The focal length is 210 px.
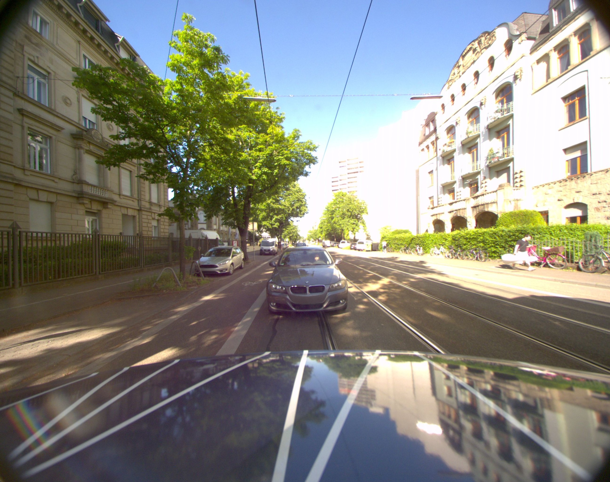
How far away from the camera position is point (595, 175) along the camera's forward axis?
41.5 ft

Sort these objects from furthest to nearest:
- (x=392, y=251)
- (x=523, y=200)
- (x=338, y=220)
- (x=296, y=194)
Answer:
(x=338, y=220) → (x=296, y=194) → (x=392, y=251) → (x=523, y=200)

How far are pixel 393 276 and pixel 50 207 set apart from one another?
64.2 feet

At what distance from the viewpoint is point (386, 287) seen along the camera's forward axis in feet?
24.6

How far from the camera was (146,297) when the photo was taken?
22.0 feet

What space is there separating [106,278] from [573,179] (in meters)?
26.6

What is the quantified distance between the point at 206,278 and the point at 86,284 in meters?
4.34

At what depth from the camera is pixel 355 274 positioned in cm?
1059

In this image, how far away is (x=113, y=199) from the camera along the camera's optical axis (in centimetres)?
1672

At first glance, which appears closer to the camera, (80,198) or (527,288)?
(527,288)

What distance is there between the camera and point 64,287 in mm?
7675

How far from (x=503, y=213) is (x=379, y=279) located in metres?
14.3

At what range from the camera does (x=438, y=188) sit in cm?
2700

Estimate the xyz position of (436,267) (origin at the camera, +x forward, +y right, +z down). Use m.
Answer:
(12.80, 7.80, 1.45)

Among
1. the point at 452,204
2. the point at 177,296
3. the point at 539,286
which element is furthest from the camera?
the point at 452,204

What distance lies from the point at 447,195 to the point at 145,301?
95.4 ft

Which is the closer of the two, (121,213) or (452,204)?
(121,213)

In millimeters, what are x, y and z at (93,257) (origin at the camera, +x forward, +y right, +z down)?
(10068, -10005, 676)

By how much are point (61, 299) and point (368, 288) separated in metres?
9.71

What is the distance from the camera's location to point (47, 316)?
509 centimetres

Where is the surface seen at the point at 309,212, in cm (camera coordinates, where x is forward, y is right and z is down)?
(4204, 72, -606)

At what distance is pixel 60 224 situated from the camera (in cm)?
1293
